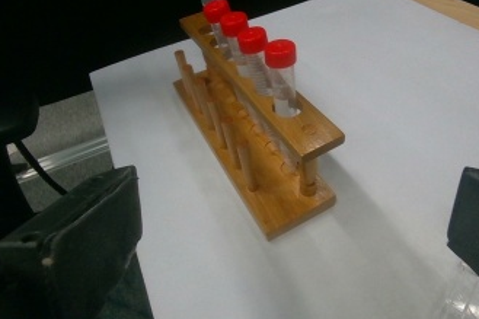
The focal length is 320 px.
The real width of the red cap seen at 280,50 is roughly 0.02 m.
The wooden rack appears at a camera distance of 0.27 m.
